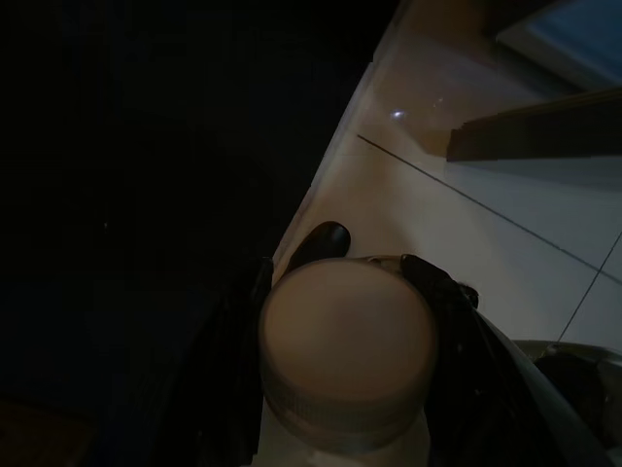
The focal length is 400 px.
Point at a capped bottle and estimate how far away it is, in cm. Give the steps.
Position in the image: (349, 351)
Opposite edges: (261, 360), (434, 368)
Apparent size = √((434 − 261)² + (368 − 360)²) = 173 px
Physical size ≈ 3.3 cm
Depth = focal length × physical size ÷ apparent size = 400 × 3.3 ÷ 173 = 7.6 cm
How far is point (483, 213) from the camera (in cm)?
69.9
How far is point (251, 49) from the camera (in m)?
0.618
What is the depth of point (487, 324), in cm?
7.4
